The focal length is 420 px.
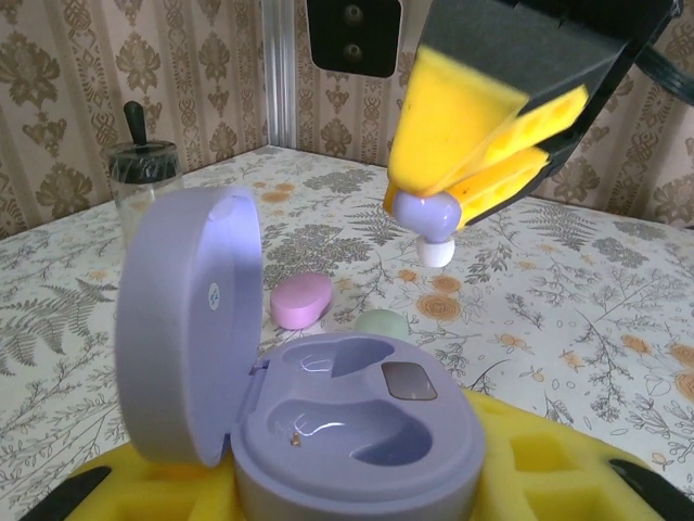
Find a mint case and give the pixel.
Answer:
(382, 323)

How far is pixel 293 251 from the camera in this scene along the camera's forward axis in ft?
1.502

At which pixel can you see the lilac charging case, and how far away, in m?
(358, 434), 0.067 m

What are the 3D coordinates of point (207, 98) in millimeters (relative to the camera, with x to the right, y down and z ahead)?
(-231, -263, 678)

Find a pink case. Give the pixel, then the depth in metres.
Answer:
(301, 300), 0.338 metres

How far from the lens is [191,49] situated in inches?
24.60

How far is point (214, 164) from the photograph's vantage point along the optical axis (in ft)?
2.341

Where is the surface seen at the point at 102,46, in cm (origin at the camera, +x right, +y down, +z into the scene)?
(-30.3, -26.2, 51.0)

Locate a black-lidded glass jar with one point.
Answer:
(141,179)

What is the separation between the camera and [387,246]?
478mm

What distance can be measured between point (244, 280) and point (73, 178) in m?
0.543

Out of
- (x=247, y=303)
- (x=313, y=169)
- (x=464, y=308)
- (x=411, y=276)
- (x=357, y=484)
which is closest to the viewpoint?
(x=357, y=484)

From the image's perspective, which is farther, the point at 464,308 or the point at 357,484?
the point at 464,308

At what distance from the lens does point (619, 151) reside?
606 millimetres

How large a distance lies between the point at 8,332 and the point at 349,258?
0.298 meters

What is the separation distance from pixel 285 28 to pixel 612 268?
654mm

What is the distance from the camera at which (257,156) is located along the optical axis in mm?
750

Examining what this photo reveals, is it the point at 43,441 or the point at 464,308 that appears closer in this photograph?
the point at 43,441

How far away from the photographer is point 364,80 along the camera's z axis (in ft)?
2.424

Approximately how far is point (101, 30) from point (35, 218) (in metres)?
0.239

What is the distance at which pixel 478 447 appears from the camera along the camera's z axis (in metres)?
0.061
